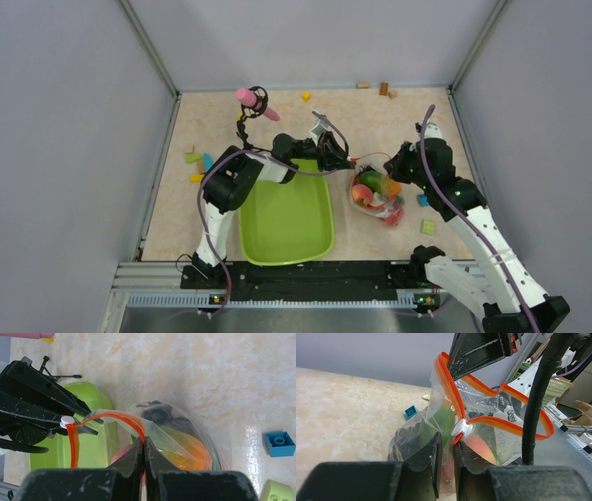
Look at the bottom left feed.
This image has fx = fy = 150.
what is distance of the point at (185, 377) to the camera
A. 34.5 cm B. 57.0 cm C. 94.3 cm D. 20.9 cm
A
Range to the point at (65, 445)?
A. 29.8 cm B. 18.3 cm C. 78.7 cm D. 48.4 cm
D
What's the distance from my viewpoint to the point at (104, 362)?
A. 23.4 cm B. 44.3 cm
B
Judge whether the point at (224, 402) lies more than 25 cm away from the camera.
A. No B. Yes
B
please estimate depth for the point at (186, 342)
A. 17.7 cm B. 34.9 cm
B
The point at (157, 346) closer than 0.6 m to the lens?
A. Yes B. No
A
